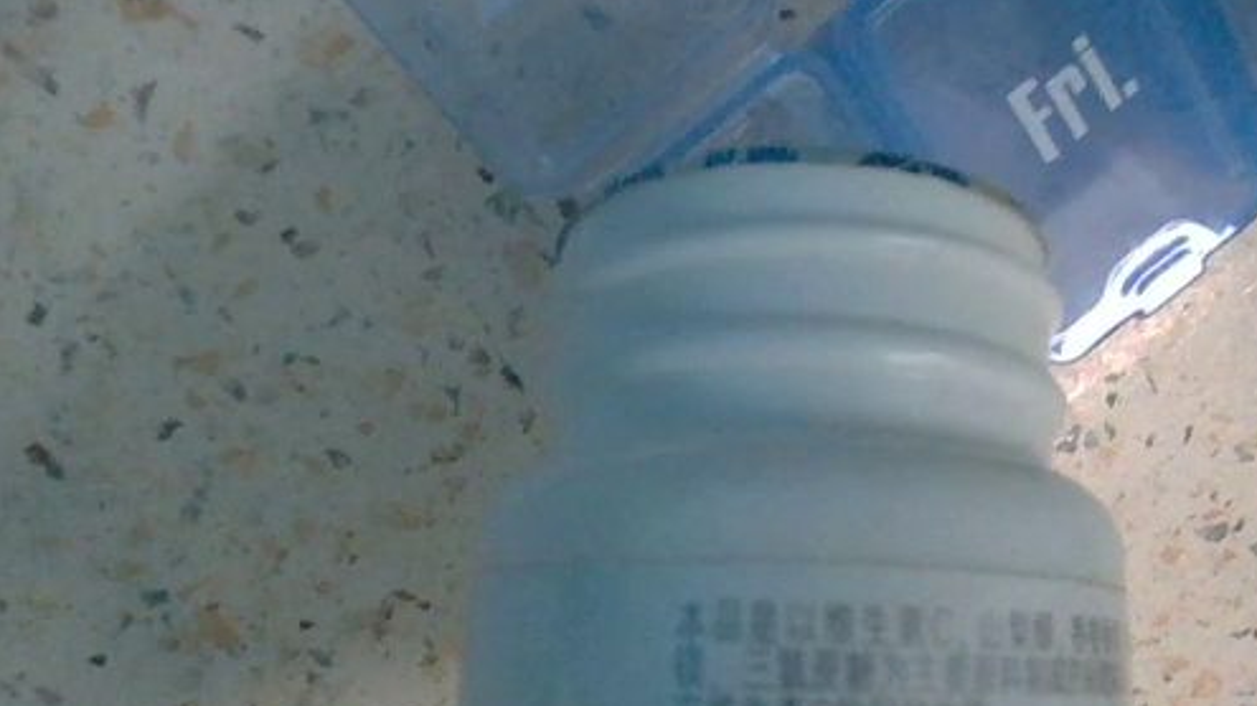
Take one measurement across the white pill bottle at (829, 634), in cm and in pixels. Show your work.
True size: about 4.0 cm
Edge pixels: (471, 634), (1123, 634)
Apparent size = 1123 - 471 = 652 px
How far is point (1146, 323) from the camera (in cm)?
11.9
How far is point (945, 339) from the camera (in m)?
0.058
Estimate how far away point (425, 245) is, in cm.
10.3
